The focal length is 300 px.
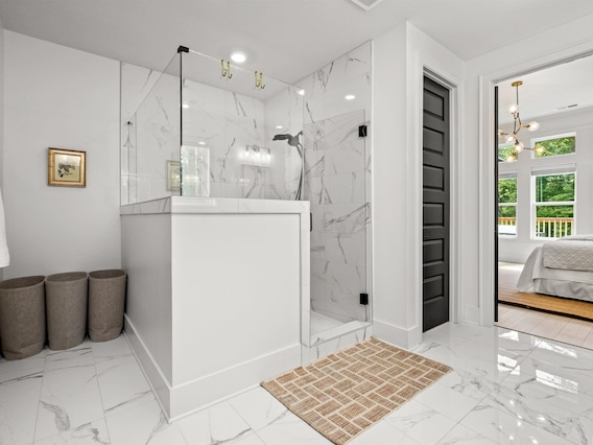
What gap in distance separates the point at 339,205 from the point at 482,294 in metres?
1.49

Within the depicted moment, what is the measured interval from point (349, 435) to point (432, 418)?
0.44 meters

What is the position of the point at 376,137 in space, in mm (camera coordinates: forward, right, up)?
(2490, 649, 696)

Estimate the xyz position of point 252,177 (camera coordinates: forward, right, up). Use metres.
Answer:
(1.97, -0.29, 0.30)

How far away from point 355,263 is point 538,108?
4.54 m

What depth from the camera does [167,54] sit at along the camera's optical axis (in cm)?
266

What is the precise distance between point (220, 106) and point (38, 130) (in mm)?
1655

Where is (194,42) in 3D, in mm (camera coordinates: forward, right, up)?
(2474, -849, 1498)

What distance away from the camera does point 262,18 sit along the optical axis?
2.19 metres

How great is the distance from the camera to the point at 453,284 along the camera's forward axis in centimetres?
284

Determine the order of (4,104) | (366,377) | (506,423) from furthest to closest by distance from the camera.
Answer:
(4,104), (366,377), (506,423)

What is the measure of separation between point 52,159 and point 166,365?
2.01 metres

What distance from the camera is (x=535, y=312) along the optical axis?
10.2ft

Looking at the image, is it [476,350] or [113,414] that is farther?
[476,350]

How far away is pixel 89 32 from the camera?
2.29m

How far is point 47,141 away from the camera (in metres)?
2.37

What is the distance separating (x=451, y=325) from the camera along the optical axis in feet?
9.12

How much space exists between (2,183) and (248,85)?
200 centimetres

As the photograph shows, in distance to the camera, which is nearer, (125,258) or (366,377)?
(366,377)

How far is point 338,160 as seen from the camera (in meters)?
2.78

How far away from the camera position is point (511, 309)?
3.21 metres

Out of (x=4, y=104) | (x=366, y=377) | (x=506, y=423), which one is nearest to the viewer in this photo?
(x=506, y=423)
